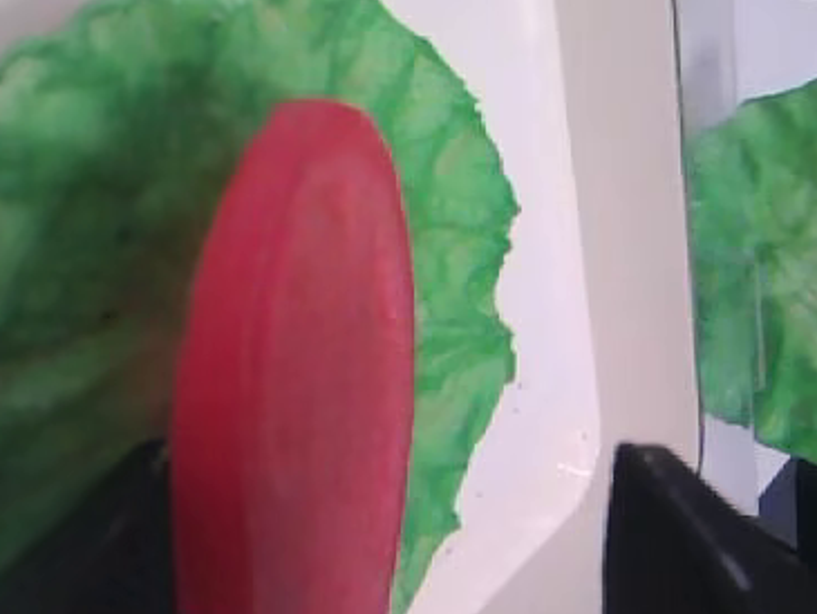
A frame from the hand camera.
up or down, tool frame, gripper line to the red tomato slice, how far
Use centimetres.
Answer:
1.3 centimeters up.
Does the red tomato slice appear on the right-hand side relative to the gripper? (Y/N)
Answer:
N.
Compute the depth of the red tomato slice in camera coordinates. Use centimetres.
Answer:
11.4 centimeters.
